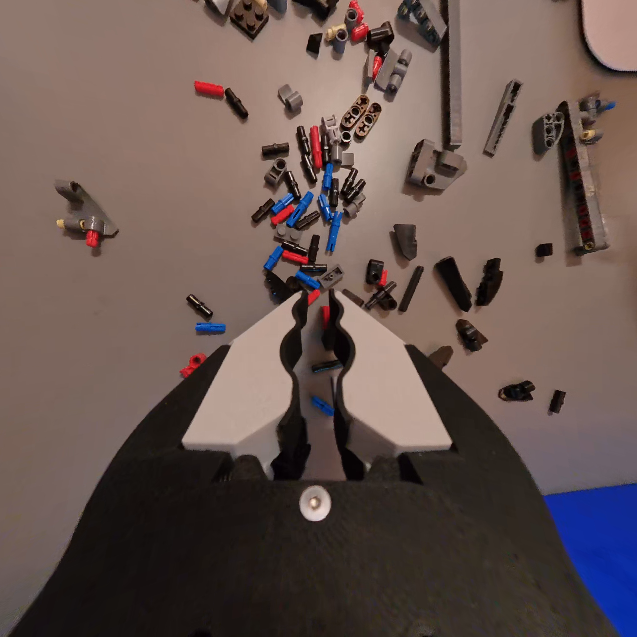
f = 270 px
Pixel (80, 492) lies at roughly 150 mm from the camera.
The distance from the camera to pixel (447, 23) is 167 mm.
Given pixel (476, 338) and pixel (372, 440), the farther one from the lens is pixel (476, 338).
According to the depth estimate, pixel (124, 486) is 55 mm from the camera.
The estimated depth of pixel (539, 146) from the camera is 180 mm.
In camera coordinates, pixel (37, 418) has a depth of 146 mm.
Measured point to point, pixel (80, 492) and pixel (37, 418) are 48 mm apart.
